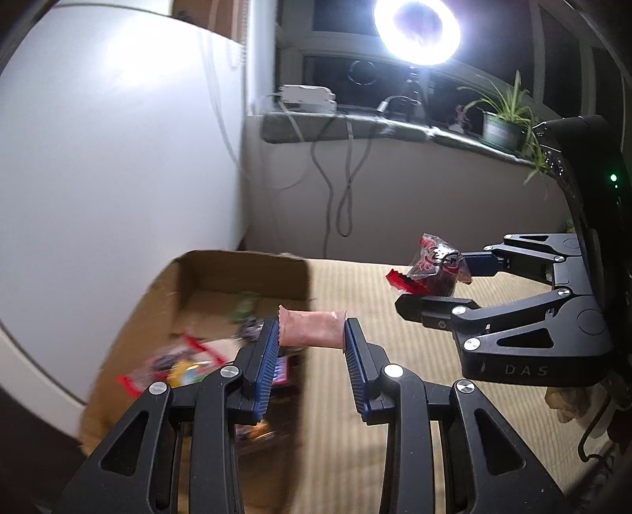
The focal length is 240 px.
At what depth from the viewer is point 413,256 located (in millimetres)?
707

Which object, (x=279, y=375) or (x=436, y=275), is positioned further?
(x=279, y=375)

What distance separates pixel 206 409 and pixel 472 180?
743mm

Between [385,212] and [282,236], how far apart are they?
305 millimetres

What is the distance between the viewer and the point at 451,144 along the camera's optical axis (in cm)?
50.4

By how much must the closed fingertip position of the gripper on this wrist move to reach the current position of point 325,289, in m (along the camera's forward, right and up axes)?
(0.189, 0.018, -0.001)

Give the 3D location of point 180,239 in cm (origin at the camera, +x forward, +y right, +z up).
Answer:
(34.7, -20.9, 3.8)

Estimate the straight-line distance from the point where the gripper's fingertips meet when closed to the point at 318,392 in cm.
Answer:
11.9

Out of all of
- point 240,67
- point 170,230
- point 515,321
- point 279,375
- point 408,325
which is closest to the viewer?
point 515,321

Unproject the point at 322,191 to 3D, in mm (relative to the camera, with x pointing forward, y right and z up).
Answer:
(623, 28, 188)

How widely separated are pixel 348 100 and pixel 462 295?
1501mm

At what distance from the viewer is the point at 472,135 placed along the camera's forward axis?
3.167 feet

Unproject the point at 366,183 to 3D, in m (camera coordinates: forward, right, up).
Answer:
(0.595, 0.142, 0.205)

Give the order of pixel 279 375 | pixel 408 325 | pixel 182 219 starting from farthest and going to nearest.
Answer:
1. pixel 182 219
2. pixel 408 325
3. pixel 279 375

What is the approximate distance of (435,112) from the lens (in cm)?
102.4

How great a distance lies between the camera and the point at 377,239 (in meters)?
0.685

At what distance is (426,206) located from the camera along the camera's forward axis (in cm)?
61.1

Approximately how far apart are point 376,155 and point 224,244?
16.73 inches

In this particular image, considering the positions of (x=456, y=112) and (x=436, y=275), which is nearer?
(x=436, y=275)

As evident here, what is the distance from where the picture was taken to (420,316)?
0.446 ft

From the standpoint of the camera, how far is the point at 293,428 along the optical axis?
0.544 feet

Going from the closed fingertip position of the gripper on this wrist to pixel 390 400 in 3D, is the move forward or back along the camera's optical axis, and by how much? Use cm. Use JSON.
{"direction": "back", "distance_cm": 6.1}

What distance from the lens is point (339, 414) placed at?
191 mm

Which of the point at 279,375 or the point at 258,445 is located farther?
the point at 279,375

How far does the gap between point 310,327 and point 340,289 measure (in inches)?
7.90

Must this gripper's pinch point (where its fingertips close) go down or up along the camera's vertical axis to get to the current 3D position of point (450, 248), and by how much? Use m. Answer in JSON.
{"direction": "up", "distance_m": 0.045}

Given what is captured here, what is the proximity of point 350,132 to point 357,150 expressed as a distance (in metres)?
0.051
